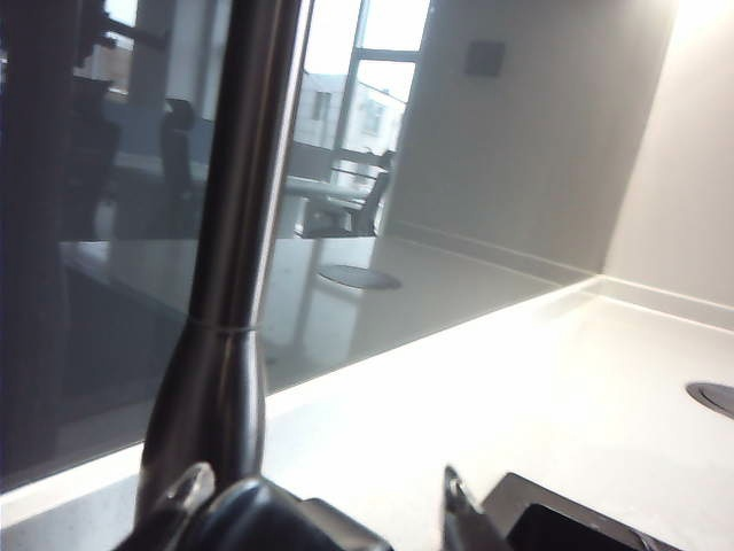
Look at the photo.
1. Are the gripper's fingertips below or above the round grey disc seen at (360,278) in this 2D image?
The gripper's fingertips appear below the round grey disc seen at (360,278) in the 2D image.
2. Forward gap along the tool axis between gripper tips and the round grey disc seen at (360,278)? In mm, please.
Around 294 millimetres to go.
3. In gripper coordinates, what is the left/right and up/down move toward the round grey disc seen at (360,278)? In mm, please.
The gripper should go 6 millimetres to the left and 121 millimetres down.
